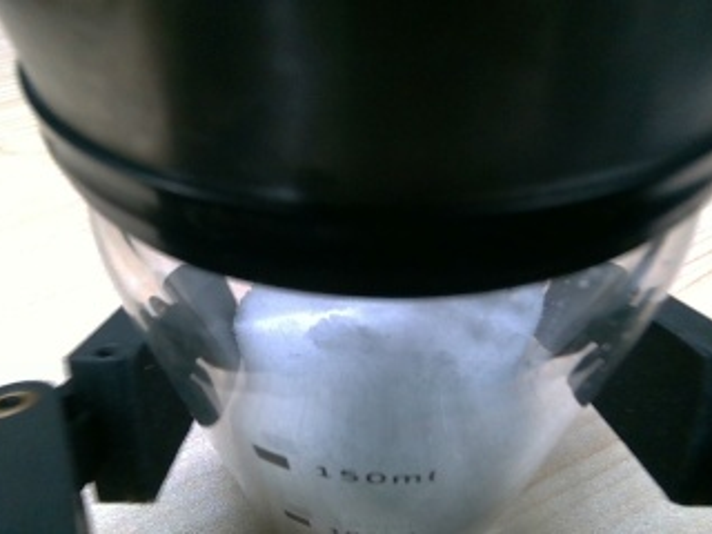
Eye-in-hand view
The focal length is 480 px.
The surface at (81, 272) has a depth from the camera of 7 inches.
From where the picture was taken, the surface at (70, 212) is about 8 inches away.
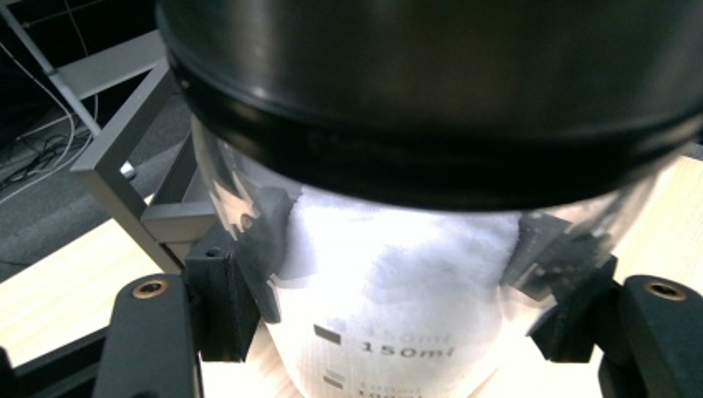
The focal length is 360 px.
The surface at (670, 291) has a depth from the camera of 3 inches.
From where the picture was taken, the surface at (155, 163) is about 65 inches away.
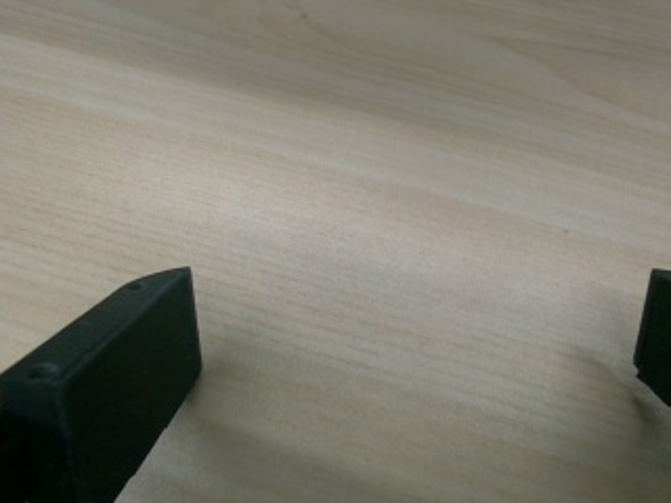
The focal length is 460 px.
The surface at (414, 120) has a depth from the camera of 8 inches.
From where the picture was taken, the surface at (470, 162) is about 8 inches away.
